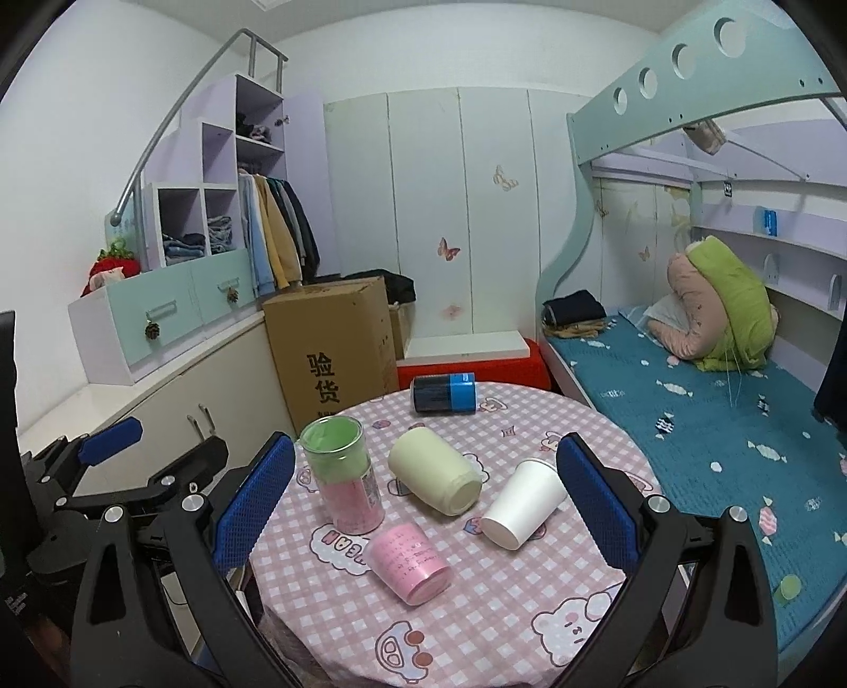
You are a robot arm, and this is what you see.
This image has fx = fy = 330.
camera-to-white paper cup located at (x=524, y=503) distance ... 0.295 metres.
object width the black-and-blue can ... 0.072 metres.
the round pink-checked table-the black-and-blue can closer to camera ... The round pink-checked table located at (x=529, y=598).
physical length of the black-and-blue can ... 0.111 metres.
shallower of the pink cup located at (x=410, y=563) and the cream cup located at (x=436, y=471) ... The pink cup.
